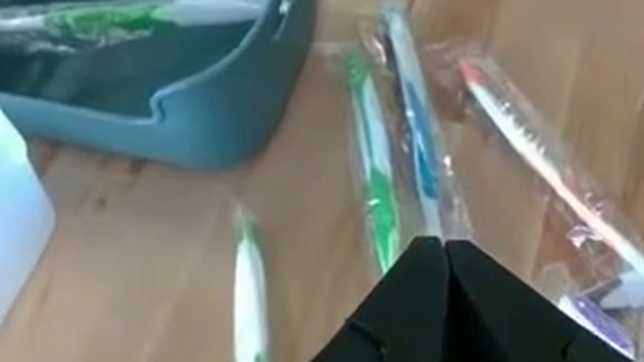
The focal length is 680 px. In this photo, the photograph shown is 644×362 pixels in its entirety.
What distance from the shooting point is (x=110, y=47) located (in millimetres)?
340

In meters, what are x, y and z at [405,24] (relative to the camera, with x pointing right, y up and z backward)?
(0.042, 0.079, -0.338)

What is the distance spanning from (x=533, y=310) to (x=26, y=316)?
0.257 m

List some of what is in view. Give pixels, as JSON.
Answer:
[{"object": "grey bin", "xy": [70, 1]}]

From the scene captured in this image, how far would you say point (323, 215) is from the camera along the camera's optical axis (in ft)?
0.964

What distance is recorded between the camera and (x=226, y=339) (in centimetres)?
27.1

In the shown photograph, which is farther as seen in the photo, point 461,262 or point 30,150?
point 30,150

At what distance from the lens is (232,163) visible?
0.999 feet

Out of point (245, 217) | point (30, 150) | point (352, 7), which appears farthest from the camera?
point (352, 7)

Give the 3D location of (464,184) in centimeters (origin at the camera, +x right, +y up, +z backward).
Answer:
(6.2, -0.1, -29.3)

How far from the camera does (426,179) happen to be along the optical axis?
28.9 centimetres

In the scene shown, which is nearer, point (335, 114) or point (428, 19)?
point (335, 114)

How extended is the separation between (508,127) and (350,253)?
0.296ft

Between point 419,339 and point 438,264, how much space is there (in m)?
0.023

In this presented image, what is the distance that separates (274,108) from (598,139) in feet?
0.477

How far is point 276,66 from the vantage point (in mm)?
286

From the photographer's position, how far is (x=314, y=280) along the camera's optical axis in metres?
0.279

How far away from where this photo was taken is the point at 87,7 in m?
0.333
